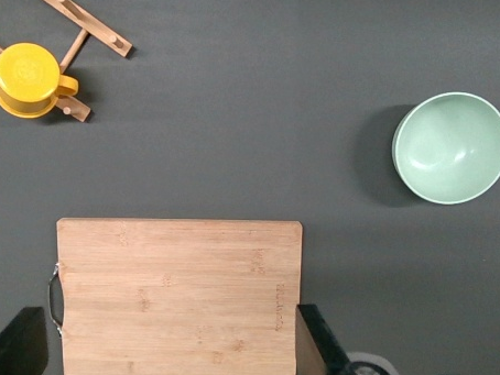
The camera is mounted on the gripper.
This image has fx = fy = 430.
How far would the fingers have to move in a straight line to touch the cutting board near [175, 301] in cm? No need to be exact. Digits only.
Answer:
44
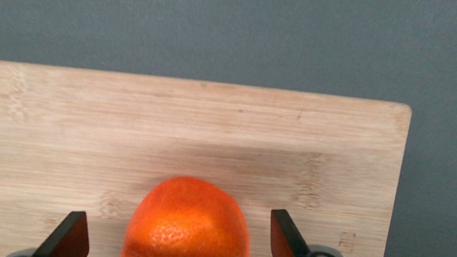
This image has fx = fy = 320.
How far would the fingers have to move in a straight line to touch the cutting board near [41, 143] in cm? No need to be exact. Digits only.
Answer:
10
